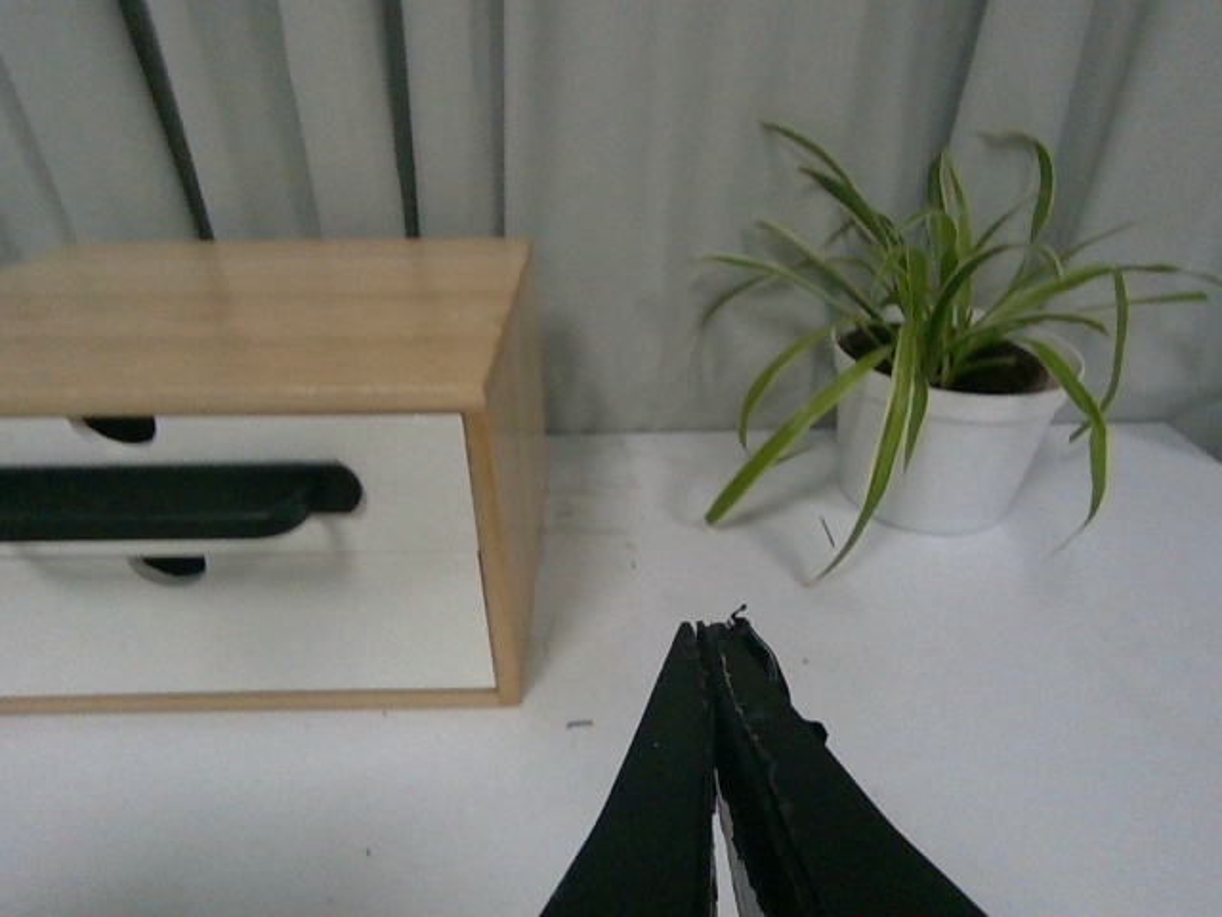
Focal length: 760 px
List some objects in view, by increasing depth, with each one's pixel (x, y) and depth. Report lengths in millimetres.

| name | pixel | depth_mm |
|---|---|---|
| wooden drawer cabinet | [136, 379] | 347 |
| gray curtain | [625, 140] | 570 |
| potted spider plant | [951, 377] | 582 |

